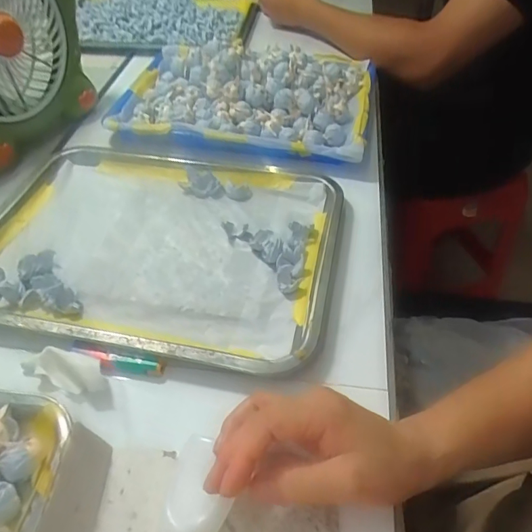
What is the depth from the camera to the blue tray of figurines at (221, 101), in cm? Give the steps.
Opposite edges: (104, 116), (365, 145)
Real span across the line of sight: about 35.5 cm
Apparent span = sqrt((365 - 104)^2 + (145 - 116)^2) = 263 px
Focal length: about 470 px
Depth = focal length * real span / apparent span = 470 * 35.5 / 263 = 63.4 cm
